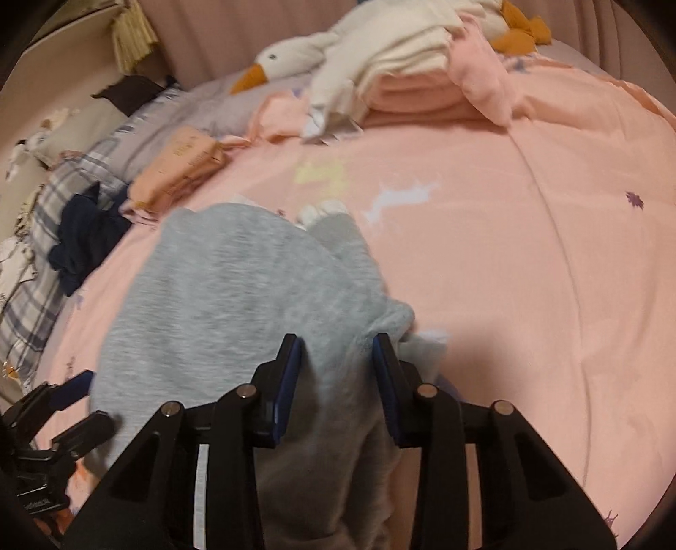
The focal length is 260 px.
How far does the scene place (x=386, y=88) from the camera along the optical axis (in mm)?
245

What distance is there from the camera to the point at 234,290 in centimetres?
13.5

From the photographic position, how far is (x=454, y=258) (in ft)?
0.511

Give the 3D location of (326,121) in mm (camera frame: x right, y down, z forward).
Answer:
(-17, -201, 294)

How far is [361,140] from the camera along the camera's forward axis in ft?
0.946

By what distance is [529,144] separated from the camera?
201 mm

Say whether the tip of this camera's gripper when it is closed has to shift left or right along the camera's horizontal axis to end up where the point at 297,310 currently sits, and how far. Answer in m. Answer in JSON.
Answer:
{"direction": "left", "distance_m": 0.021}

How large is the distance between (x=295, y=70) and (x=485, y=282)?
70.8 cm

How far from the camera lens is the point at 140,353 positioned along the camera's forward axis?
4.66 inches

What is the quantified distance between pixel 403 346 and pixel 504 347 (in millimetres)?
57

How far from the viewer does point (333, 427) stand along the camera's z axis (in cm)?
9.2

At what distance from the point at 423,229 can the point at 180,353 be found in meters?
0.179

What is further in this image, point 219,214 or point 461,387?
point 219,214

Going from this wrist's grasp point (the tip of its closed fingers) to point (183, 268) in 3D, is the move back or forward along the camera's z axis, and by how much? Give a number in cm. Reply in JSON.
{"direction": "forward", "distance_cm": 2.2}

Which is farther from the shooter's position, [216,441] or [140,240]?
[140,240]

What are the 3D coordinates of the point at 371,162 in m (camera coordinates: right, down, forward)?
(0.034, -0.118, 0.250)

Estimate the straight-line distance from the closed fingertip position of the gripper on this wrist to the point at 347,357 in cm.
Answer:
2.6

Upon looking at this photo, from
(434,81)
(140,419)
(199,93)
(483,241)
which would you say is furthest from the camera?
(199,93)

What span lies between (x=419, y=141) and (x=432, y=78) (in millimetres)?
79

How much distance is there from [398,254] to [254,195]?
19.6 centimetres

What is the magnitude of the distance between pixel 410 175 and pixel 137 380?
26.4cm

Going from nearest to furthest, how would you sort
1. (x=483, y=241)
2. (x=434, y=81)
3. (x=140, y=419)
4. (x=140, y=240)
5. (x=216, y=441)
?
(x=216, y=441) < (x=140, y=419) < (x=483, y=241) < (x=434, y=81) < (x=140, y=240)

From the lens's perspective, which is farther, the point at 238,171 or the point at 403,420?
the point at 238,171

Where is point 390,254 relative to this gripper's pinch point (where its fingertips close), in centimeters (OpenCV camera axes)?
(3.3, -5.2, 4.4)

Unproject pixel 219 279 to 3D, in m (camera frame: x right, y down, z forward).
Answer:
(-0.068, 0.001, 0.138)

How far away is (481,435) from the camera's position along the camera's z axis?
6.2 centimetres

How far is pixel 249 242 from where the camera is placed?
142 millimetres
